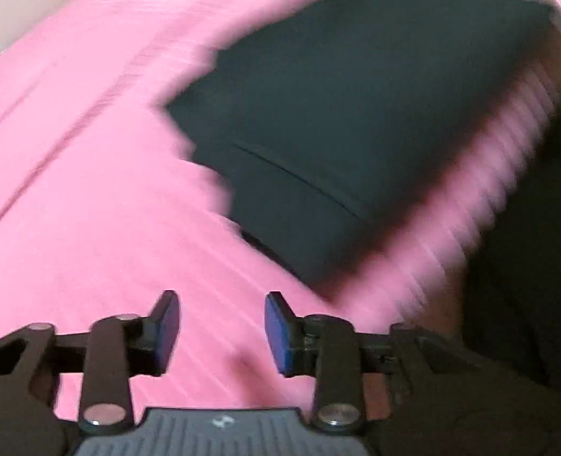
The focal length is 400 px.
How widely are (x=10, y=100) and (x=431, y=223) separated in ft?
2.34

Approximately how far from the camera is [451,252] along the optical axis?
21.3 centimetres

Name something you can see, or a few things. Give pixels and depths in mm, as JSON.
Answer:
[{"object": "folded black garment", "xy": [364, 118], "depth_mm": 235}]

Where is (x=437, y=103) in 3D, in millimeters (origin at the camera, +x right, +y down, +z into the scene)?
(100, -74, 226)

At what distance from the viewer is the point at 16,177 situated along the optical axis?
15.65 inches

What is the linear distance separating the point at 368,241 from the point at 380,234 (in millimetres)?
10

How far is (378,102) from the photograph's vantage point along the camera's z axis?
0.24 metres

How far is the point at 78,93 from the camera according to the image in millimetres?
473

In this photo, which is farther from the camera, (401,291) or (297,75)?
(297,75)

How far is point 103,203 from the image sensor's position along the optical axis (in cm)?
31.3

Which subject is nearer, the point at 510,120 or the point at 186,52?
the point at 510,120

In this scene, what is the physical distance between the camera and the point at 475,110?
0.23 meters

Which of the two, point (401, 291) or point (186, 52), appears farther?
point (186, 52)

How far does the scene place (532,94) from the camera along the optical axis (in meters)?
0.25

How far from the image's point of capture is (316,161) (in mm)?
227

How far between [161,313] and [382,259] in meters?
0.14

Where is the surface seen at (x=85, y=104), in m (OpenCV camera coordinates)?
(-0.243, -0.154, 0.441)

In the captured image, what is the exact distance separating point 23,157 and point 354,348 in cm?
48.7
